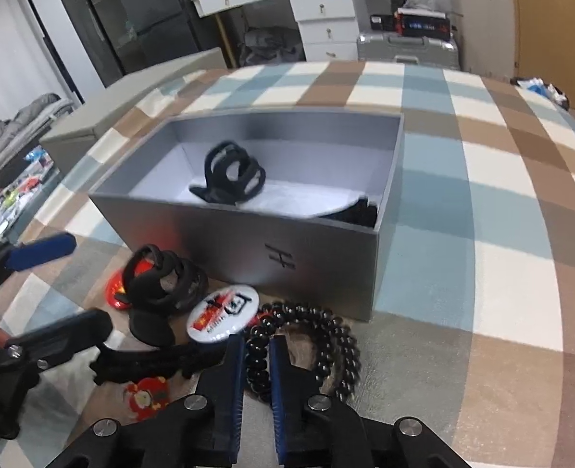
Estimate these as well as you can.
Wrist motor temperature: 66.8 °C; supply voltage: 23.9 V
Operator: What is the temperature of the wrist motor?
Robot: 66.8 °C
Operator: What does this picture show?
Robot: Black robot gripper parts are near a grey open box, with black coils, black beads, a round badge and small red items on a checked surface.
Operator: Does pixel (274,135) lie beyond 33 centimeters of the camera?
Robot: No.
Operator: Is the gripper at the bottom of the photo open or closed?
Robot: It is nearly closed, with just a narrow gap between its fingers.
Operator: What depth does the camera see the grey box located at (250,241) at, in cm? A rough figure will do. Use a full sentence.
Robot: The distance from the camera to the grey box located at (250,241) is 13 centimeters.
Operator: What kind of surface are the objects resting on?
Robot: A table with a checked pattern
Operator: Is the white badge located at (223,311) nearer the camera than the small red charm located at (149,397), or is it the reverse? Use a full sentence.
Robot: When the white badge located at (223,311) and the small red charm located at (149,397) are compared by distance to the camera, the closer is the small red charm.
Operator: Tell me how far it is between the grey box located at (250,241) and the small red charm located at (149,397). (Unit: cm) A rough figure will do. Use a full sentence.
Robot: Measured point to point, the grey box located at (250,241) and the small red charm located at (149,397) are 9 centimeters apart.
